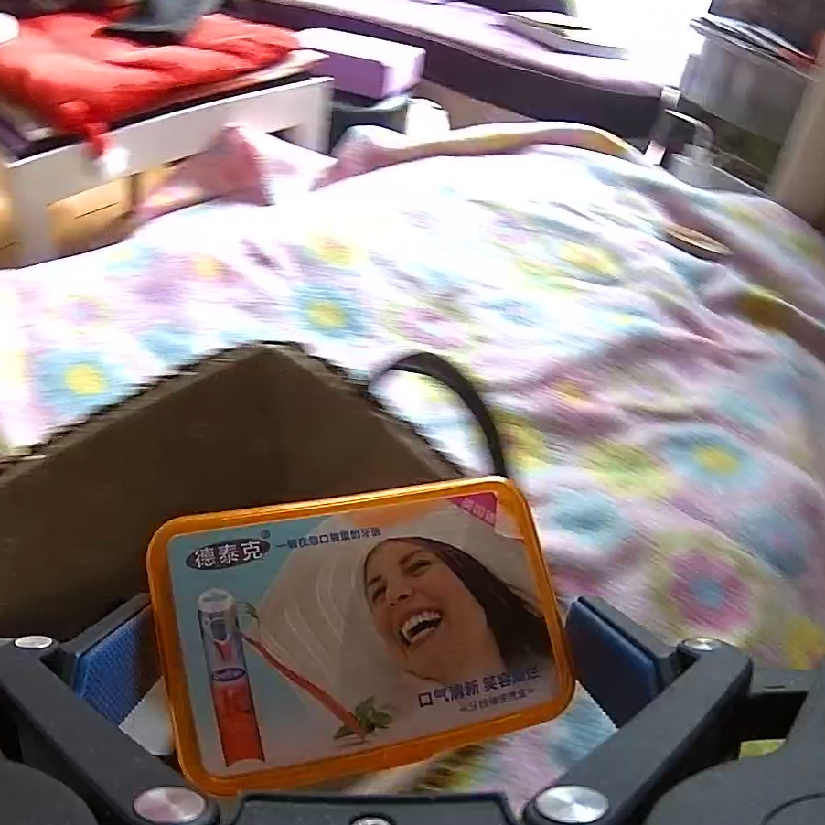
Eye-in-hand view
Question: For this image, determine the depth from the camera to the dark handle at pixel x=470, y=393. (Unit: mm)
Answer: 233 millimeters

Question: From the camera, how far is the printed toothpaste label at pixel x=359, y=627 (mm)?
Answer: 133 millimeters

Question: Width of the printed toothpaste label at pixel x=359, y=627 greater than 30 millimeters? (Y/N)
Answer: Y

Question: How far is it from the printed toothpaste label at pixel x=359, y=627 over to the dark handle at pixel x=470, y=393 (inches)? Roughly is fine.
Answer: 5 inches

